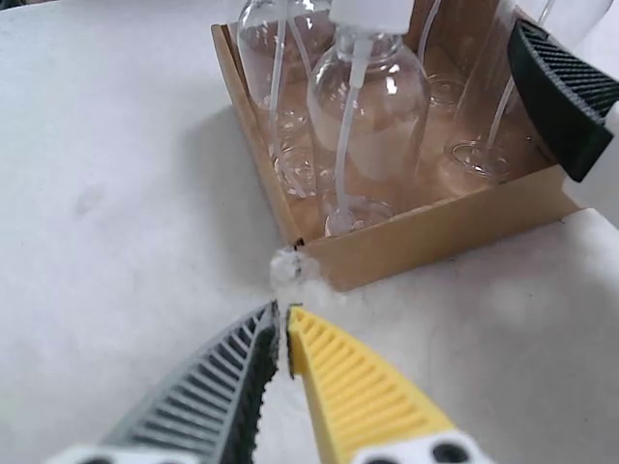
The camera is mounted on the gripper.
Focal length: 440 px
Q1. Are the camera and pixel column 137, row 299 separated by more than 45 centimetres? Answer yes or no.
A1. no

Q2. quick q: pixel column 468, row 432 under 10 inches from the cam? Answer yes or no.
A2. yes

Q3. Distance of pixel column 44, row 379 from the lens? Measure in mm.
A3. 187 millimetres

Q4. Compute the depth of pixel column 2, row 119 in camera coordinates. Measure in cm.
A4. 29.4 centimetres

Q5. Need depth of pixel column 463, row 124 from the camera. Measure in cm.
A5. 25.4 centimetres

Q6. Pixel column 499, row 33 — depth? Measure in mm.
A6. 230 millimetres

